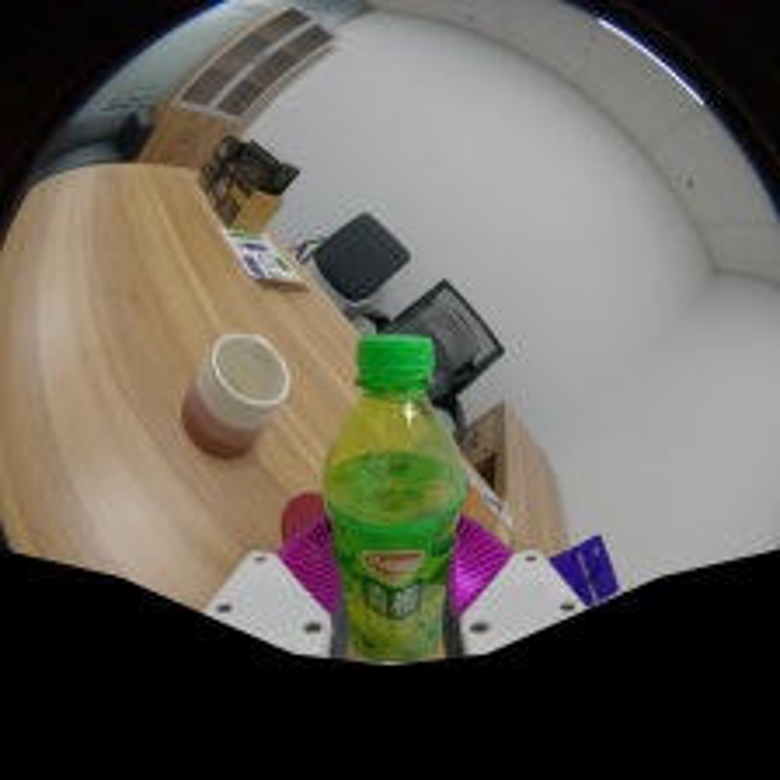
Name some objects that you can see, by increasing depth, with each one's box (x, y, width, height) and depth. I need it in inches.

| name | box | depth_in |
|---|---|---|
| red coaster | [282, 491, 45, 49] | 10.5 |
| white and pink cup | [181, 334, 108, 126] | 10.6 |
| black box | [233, 143, 66, 52] | 16.0 |
| cardboard box | [209, 164, 73, 69] | 17.2 |
| paper booklet | [223, 226, 83, 60] | 19.6 |
| wooden cabinet | [460, 404, 108, 153] | 33.8 |
| black office chair | [373, 279, 132, 163] | 43.6 |
| black office chair | [292, 212, 119, 108] | 52.0 |

